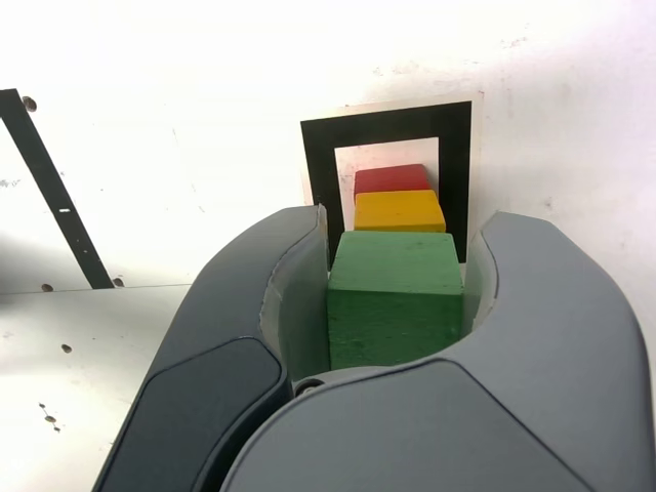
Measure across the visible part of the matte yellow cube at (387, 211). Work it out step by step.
Actual size ≈ 3.9 cm
Endpoints: (356, 211), (441, 211)
Size in pixels = 441 − 356 = 85 px
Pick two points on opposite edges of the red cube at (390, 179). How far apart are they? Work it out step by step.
Actual size ≈ 4.1 cm
Endpoints: (355, 184), (426, 175)
Size in pixels = √((426 − 355)² + (184 − 175)²) = 72 px
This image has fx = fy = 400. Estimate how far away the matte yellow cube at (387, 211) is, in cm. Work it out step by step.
Distance = focal length × actual size ÷ size in pixels = 400 × 3.9 ÷ 85 = 18.4 cm
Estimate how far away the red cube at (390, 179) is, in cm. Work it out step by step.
Distance = focal length × actual size ÷ size in pixels = 400 × 4.1 ÷ 72 = 22.8 cm
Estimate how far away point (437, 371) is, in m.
0.061
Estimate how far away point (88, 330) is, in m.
0.342
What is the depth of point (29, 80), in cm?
24.0
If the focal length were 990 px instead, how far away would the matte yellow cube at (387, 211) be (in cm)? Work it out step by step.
Distance = focal length × actual size ÷ size in pixels = 990 × 3.9 ÷ 85 = 45.4 cm
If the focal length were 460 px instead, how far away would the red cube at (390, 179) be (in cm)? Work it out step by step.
Distance = focal length × actual size ÷ size in pixels = 460 × 4.1 ÷ 72 = 26.2 cm
